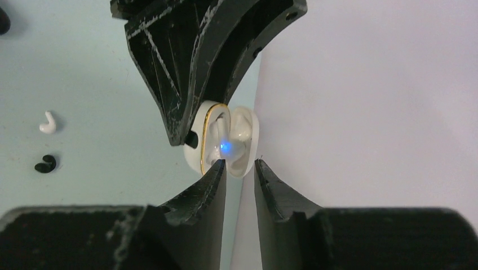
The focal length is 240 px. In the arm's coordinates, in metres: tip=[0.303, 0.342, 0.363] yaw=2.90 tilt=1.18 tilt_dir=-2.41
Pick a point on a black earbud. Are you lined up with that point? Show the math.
Black earbud: pixel (44, 168)
Going straight down, the gripper lands at: (195, 159)
Offset right in the picture ≈ -0.015 m
Offset up in the picture ≈ -0.032 m
Picture right, in the arm's axes = (cos(yaw), sin(yaw)) = (cos(2.90), sin(2.90)) = (-0.971, 0.239)
Picture up, in the arm's axes = (-sin(yaw), cos(yaw)) = (-0.239, -0.971)
Move = offset right × picture right + offset up × picture up = -0.015 × (-0.971, 0.239) + (-0.032) × (-0.239, -0.971) = (0.022, 0.027) m
New position = tip + move = (0.303, 0.342) + (0.022, 0.027) = (0.325, 0.369) m
Length of the move = √(0.022² + 0.027²) = 0.035 m
Lined up (within 0.02 m)? 0.035 ≥ 0.02, so no
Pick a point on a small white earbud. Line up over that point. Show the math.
Small white earbud: pixel (47, 127)
Going straight down, the gripper lands at: (195, 159)
Offset right in the picture ≈ -0.009 m
Offset up in the picture ≈ 0.025 m
Picture right, in the arm's axes = (cos(yaw), sin(yaw)) = (cos(2.90), sin(2.90)) = (-0.971, 0.239)
Picture up, in the arm's axes = (-sin(yaw), cos(yaw)) = (-0.239, -0.971)
Move = offset right × picture right + offset up × picture up = -0.009 × (-0.971, 0.239) + 0.025 × (-0.239, -0.971) = (0.003, -0.026) m
New position = tip + move = (0.303, 0.342) + (0.003, -0.026) = (0.306, 0.316) m
Length of the move = √(0.003² + (-0.026)²) = 0.026 m
Already lined up (within 0.02 m)? 0.026 ≥ 0.02, so no
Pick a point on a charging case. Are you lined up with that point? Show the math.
Charging case: pixel (239, 120)
Going straight down, the gripper lands at: (195, 159)
Offset right in the picture ≈ 0.015 m
Offset up in the picture ≈ 0.027 m
Picture right, in the arm's axes = (cos(yaw), sin(yaw)) = (cos(2.90), sin(2.90)) = (-0.971, 0.239)
Picture up, in the arm's axes = (-sin(yaw), cos(yaw)) = (-0.239, -0.971)
Move = offset right × picture right + offset up × picture up = 0.015 × (-0.971, 0.239) + 0.027 × (-0.239, -0.971) = (-0.021, -0.023) m
New position = tip + move = (0.303, 0.342) + (-0.021, -0.023) = (0.282, 0.319) m
Length of the move = √((-0.021)² + (-0.023)²) = 0.031 m
Lined up (within 0.02 m)? 0.031 ≥ 0.02, so no
